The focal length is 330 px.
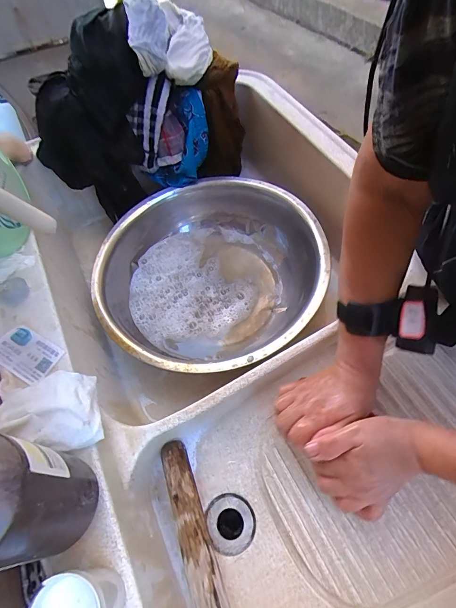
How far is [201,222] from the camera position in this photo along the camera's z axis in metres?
0.713

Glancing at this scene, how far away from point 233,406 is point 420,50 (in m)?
0.423

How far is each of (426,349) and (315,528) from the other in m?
0.247

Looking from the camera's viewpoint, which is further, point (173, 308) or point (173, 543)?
point (173, 308)

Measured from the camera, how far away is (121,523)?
0.337 metres

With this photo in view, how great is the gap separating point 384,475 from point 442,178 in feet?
0.920

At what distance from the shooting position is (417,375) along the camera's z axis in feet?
1.390

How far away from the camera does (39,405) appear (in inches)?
14.01

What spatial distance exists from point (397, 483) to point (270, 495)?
15.8 centimetres

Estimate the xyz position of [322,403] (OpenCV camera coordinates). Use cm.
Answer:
(10.8, 11.4, 38.1)

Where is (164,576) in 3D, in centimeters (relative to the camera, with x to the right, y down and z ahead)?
(-7.0, 30.0, 36.9)

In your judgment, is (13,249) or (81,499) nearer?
(81,499)

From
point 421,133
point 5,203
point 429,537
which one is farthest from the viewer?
point 429,537

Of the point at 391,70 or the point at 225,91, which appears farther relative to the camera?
the point at 225,91

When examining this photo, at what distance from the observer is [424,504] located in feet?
1.222

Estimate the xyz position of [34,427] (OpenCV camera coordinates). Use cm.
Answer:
(-19.8, 12.6, 34.1)

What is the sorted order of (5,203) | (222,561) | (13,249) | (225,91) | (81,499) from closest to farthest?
(81,499)
(5,203)
(222,561)
(13,249)
(225,91)

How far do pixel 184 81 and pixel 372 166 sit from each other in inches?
16.12

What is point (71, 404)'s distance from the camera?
0.355 m

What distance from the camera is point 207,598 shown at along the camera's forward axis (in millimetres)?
312

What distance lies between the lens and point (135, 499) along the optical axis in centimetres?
39.1

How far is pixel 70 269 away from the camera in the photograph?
64.0cm

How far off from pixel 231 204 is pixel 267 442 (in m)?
0.469
